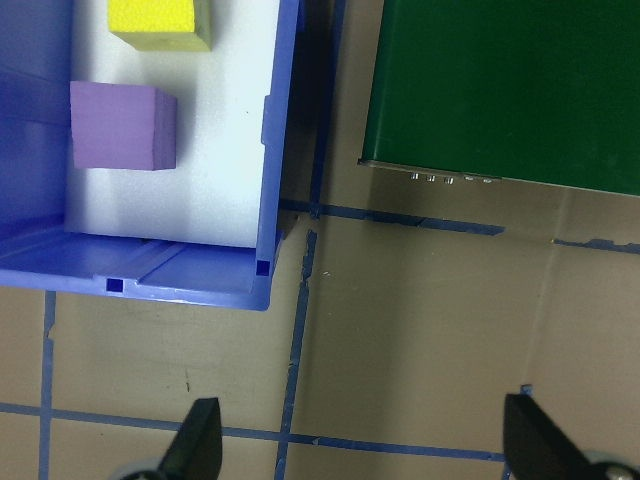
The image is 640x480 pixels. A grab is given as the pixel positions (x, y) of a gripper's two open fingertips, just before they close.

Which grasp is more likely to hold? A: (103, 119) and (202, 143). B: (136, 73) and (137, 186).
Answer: B

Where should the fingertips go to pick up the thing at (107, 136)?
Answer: [[125, 70], [130, 188]]

